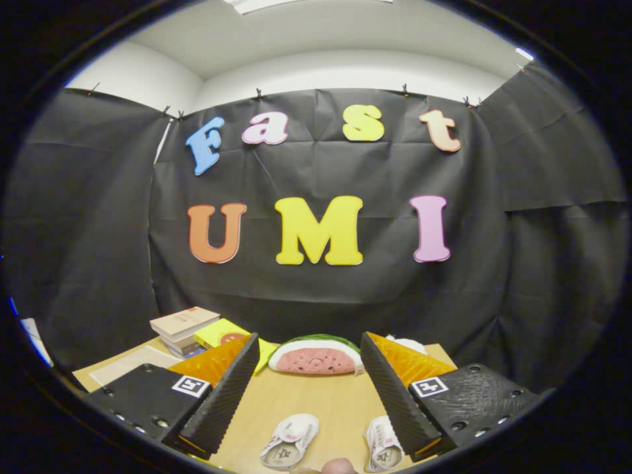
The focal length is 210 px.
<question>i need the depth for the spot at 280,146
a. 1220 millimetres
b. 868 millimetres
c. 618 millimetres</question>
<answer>b. 868 millimetres</answer>
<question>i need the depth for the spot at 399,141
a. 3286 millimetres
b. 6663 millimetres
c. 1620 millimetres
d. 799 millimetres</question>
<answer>d. 799 millimetres</answer>
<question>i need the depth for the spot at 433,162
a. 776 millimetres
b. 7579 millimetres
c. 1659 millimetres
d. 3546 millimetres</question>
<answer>a. 776 millimetres</answer>
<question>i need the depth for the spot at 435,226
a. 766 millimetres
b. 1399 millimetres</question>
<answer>a. 766 millimetres</answer>
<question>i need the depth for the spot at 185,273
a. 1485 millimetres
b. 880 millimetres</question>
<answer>b. 880 millimetres</answer>
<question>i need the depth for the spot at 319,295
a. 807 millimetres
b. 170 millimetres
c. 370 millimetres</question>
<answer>a. 807 millimetres</answer>
